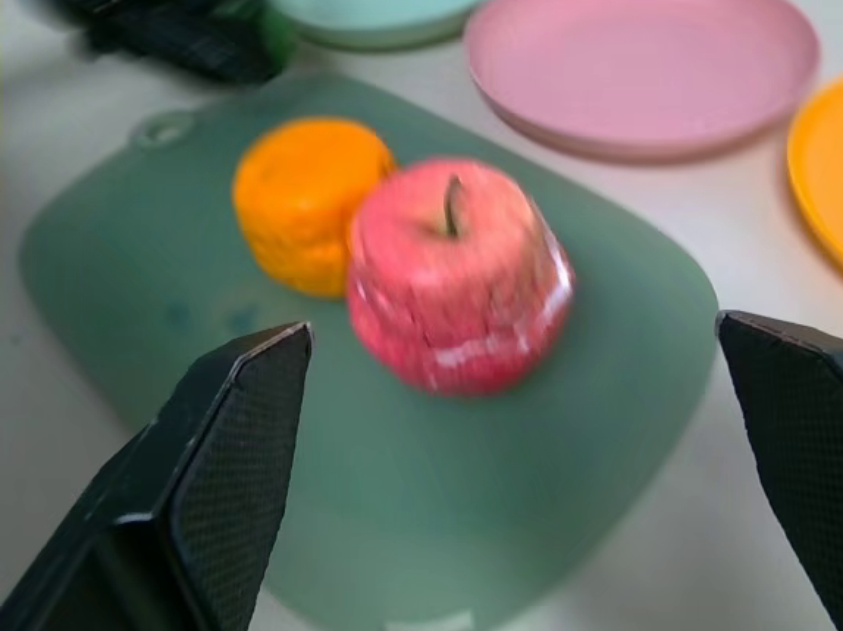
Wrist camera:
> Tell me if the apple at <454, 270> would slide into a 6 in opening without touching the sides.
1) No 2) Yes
2
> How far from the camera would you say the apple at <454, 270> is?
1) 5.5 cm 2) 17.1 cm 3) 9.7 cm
2
